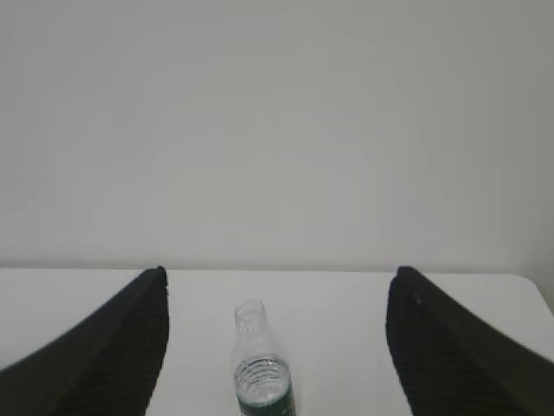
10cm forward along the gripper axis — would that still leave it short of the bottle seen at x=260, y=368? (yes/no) yes
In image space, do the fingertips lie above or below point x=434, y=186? below
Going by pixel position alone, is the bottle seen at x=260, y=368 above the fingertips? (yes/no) no
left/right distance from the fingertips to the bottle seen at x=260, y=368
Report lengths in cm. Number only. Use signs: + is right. -1.1
